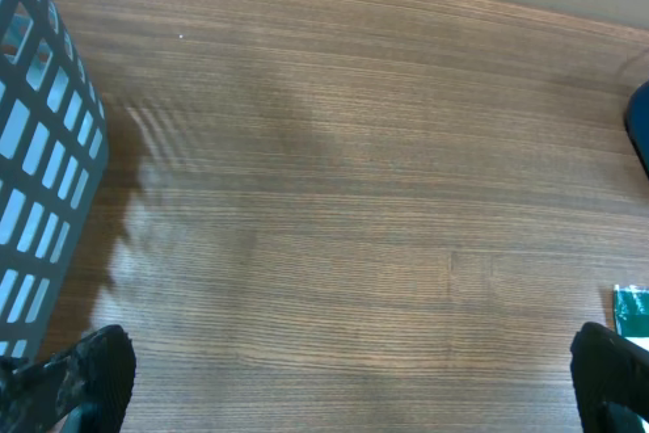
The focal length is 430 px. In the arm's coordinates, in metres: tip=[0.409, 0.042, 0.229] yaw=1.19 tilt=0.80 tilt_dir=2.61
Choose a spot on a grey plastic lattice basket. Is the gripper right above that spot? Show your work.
Grey plastic lattice basket: pixel (20, 123)
Where the gripper would land: (303, 344)
Offset right in the image ≈ -0.156 m
Offset up in the image ≈ 0.105 m
Image right, in the arm's axes = (cos(yaw), sin(yaw)) = (cos(1.19), sin(1.19)) = (0.372, 0.928)
Image up, in the arm's axes = (-sin(yaw), cos(yaw)) = (-0.928, 0.372)
Move = offset right × image right + offset up × image up = -0.156 × (0.372, 0.928) + 0.105 × (-0.928, 0.372) = (-0.155, -0.106) m
New position = tip + move = (0.409, 0.042) + (-0.155, -0.106) = (0.254, -0.064) m
Distance to move = √((-0.155)² + (-0.106)²) = 0.188 m
Lined up (within 0.02 m)? 0.188 ≥ 0.02, so no
